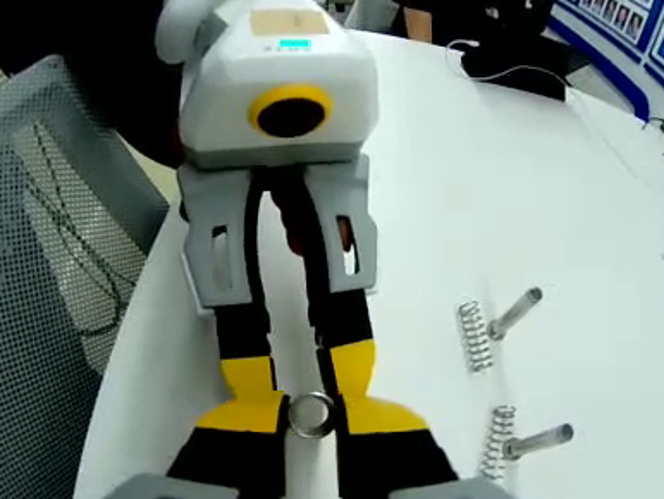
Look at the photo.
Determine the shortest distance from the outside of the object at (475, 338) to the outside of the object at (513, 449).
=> 5.6cm
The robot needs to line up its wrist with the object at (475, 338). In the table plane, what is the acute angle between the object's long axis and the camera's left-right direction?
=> 85°
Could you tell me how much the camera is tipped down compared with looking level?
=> 53°
